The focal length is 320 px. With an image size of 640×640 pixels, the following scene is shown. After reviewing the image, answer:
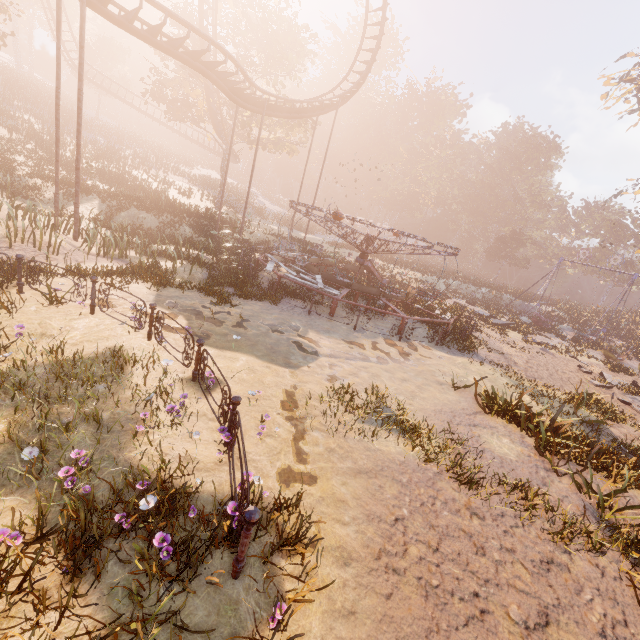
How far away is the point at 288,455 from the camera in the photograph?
18.1ft

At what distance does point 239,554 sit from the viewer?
342 centimetres

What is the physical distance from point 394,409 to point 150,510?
5.10 meters

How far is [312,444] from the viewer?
597cm

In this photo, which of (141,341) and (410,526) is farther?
(141,341)

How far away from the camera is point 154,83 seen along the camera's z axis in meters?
31.1

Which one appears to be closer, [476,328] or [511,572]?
[511,572]

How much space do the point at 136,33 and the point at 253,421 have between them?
16088 millimetres

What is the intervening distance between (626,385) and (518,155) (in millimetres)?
58747

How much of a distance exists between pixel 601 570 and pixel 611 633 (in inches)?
43.4

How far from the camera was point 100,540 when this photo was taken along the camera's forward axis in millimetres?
3514

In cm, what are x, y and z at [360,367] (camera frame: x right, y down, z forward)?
(123, 144, 970)

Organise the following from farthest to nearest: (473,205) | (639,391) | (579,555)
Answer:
(473,205), (639,391), (579,555)

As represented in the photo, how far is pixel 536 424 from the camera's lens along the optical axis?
9.17m

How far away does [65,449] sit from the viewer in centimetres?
434

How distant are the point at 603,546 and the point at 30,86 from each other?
214ft

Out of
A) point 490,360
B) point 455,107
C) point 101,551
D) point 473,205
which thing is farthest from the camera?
point 455,107

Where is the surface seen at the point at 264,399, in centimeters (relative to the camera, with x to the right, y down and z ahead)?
(-119, 171, 687)

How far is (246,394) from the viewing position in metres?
6.86

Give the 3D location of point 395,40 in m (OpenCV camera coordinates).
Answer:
(15.56, -57.59, 65.94)

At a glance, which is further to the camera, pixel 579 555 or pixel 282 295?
pixel 282 295

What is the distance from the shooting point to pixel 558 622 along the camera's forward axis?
13.2 feet

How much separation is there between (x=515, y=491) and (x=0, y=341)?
10708 mm
